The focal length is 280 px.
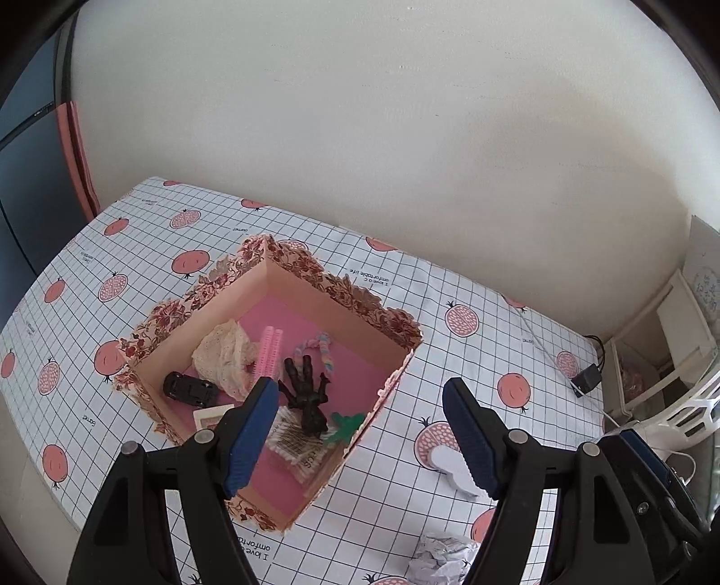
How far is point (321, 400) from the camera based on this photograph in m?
0.28

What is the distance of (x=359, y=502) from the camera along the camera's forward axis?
26.3 cm

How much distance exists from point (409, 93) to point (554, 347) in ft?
1.76

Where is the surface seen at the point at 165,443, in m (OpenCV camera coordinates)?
(-0.230, 0.162, 0.238)

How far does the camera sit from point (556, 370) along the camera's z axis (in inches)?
16.88

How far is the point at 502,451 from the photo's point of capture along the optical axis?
0.07m

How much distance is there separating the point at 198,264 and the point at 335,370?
293mm

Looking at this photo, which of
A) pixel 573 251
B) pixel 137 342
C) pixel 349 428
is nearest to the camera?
pixel 137 342

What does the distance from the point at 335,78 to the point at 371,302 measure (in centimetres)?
35.8

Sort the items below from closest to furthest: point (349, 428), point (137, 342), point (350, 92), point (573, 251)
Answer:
point (137, 342) < point (349, 428) < point (350, 92) < point (573, 251)

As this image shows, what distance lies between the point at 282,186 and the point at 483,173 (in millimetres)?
376

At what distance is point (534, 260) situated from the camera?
447 millimetres

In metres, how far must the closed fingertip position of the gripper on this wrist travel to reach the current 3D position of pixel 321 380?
0.19

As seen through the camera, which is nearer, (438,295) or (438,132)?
(438,132)

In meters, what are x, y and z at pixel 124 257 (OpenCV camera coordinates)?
(-0.452, -0.095, 0.383)

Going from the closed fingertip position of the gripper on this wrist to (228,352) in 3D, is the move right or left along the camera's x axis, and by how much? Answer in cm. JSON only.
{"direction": "left", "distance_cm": 14.6}

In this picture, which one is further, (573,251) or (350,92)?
(573,251)

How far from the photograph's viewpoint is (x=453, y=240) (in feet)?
1.58

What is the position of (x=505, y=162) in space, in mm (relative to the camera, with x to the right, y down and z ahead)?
(227, -225, 344)

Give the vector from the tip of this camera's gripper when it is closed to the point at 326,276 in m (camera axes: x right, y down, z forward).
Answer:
(-0.036, -0.068, 0.174)

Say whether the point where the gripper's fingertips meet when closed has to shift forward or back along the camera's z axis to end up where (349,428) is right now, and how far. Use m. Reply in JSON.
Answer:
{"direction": "forward", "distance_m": 0.149}

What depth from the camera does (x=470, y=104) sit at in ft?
0.98

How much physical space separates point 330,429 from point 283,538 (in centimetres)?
15.0

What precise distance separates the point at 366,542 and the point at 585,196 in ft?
1.93

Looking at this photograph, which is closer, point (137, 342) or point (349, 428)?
point (137, 342)

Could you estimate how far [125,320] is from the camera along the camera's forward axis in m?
0.32

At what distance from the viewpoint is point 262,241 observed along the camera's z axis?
12.38 inches
